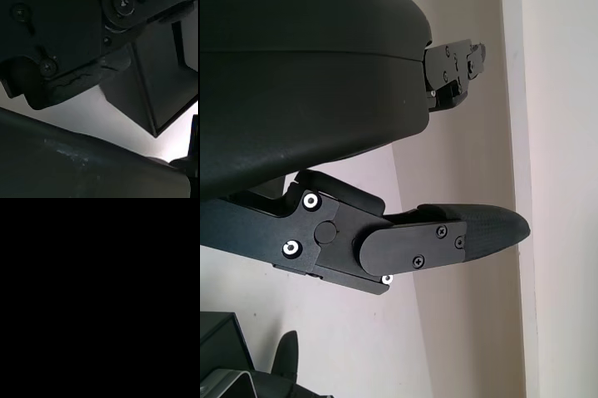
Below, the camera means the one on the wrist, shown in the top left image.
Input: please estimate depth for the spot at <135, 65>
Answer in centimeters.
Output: 14.9cm.
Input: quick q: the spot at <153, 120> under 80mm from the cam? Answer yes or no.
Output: No.
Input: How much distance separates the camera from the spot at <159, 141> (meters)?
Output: 0.250m.
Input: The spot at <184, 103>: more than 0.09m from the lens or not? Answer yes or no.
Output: Yes.
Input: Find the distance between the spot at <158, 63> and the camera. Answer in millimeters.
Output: 154mm.
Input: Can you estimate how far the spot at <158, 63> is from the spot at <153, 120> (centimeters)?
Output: 3.0cm.
